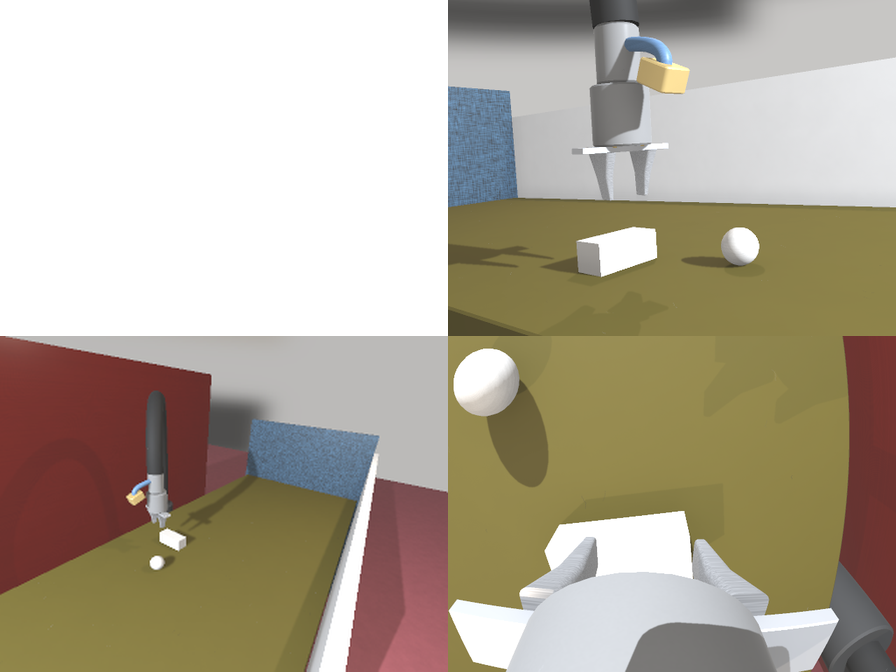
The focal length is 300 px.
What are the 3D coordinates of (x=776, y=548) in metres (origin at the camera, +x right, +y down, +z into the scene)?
(0.080, 0.034, 0.218)

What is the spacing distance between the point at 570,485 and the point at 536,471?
0.081 ft

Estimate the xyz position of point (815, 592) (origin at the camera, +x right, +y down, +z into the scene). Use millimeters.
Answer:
(129, 79, 241)

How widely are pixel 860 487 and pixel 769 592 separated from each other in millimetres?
589

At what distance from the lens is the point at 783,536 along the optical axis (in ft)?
0.702

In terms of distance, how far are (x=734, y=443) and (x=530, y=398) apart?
13.1 cm

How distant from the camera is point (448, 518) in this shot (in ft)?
0.627

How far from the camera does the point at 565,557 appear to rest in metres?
0.170

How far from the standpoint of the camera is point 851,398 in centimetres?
61.0

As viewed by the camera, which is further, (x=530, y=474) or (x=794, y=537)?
(x=794, y=537)

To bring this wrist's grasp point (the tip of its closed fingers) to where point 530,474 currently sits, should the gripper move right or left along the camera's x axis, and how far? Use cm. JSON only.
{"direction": "left", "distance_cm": 8.3}

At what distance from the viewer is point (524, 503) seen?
0.191m

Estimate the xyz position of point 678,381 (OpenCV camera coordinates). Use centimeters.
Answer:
(0.5, -7.2, 16.6)

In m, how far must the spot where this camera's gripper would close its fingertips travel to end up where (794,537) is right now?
0.143

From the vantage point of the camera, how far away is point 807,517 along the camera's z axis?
8.22 inches

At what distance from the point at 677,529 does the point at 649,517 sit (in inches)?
1.07

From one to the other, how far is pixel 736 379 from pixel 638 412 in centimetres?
6.3

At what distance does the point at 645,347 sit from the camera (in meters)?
0.157

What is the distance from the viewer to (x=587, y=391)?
165 millimetres

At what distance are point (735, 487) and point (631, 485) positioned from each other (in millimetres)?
68

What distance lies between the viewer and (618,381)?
0.164 meters
